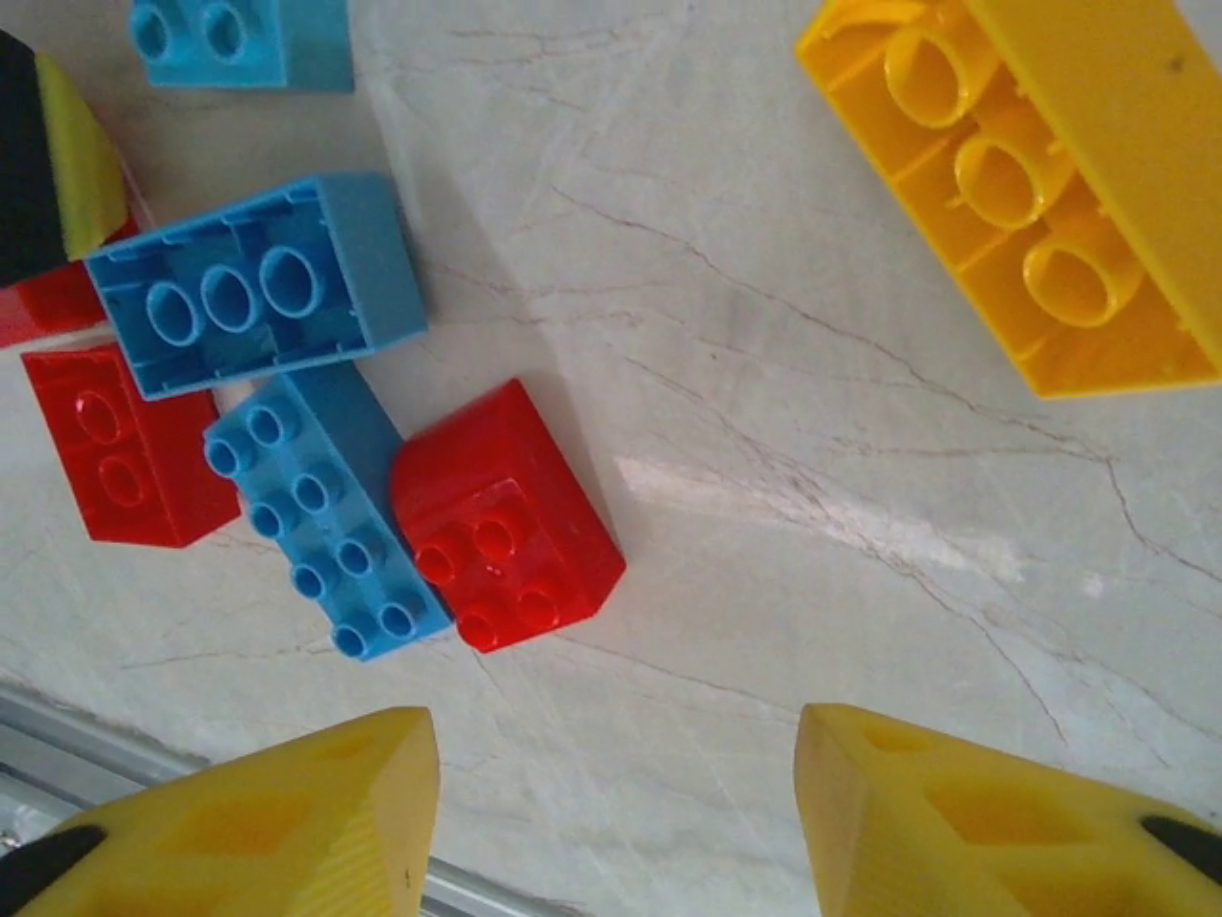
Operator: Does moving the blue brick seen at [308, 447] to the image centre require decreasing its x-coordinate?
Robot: No.
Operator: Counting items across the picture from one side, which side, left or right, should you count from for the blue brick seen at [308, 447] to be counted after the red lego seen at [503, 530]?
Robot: Right.
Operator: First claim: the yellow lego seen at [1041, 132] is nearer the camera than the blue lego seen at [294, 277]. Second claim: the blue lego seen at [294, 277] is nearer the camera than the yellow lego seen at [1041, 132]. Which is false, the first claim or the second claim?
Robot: The second claim.
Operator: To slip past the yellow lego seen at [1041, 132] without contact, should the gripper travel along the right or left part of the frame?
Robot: Left.
